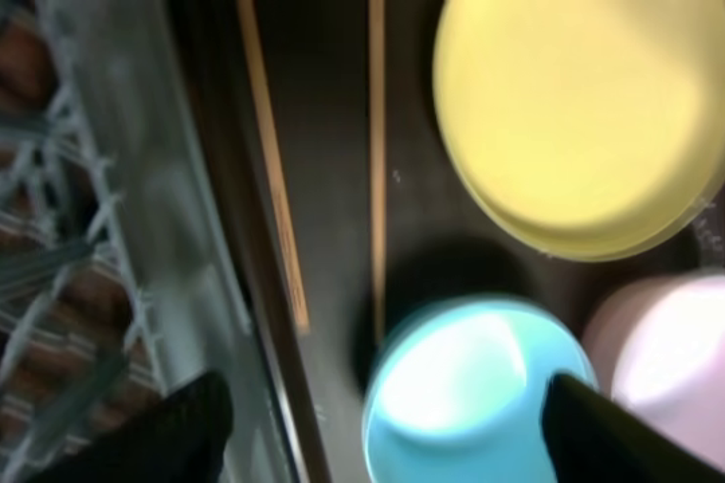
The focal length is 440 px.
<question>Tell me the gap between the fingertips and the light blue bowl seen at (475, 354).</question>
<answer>I'd put it at 6.7 inches.</answer>
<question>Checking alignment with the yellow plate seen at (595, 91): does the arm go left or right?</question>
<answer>Right, no doubt.</answer>
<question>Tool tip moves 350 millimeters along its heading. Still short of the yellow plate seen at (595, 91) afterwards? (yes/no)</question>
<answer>No.</answer>
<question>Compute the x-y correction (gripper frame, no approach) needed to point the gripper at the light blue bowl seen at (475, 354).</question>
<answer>Go 2.2 inches right and 3.9 inches down.</answer>
